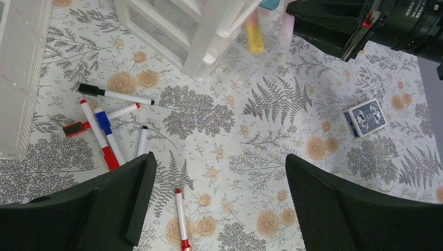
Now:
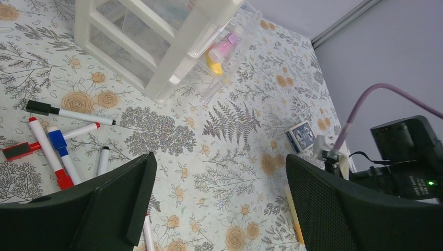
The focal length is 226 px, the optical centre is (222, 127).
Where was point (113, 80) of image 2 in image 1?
[154, 59]
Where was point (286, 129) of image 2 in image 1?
[344, 109]
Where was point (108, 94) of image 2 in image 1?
[149, 73]
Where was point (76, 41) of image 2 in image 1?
[119, 20]
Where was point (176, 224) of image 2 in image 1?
[208, 202]
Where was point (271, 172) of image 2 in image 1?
[319, 157]
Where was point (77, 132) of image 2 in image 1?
[121, 112]
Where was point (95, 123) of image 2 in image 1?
[135, 103]
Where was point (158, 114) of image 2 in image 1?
[196, 93]
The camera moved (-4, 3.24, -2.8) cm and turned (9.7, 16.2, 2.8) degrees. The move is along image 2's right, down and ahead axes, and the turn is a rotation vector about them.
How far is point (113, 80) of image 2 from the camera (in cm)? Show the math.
In image 1: (154, 59)
Lens distortion: small
Corrected for the turn = (154, 59) rotated by (-9.7, -16.2, -2.8) degrees = (77, 98)
Shift in x = 77 - 113 = -36 px
Pixels from centre = 77 - 222 = -145 px
Depth = (focal length * move right - pixels from centre * move ahead) / shift = (226 * (-4) - (-145) * (-2.8)) / (-36) = (-904 - 406) / (-36) = -1310 / (-36) = 36.4 cm
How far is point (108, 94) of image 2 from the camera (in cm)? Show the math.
In image 1: (149, 73)
Lens distortion: small
Corrected for the turn = (149, 73) rotated by (-9.7, -16.2, -2.8) degrees = (70, 113)
Shift in x = 70 - 108 = -38 px
Pixels from centre = 70 - 222 = -152 px
Depth = (focal length * move right - pixels from centre * move ahead) / shift = (226 * (-4) - (-152) * (-2.8)) / (-38) = (-904 - 425.6) / (-38) = -1329.6 / (-38) = 35.0 cm
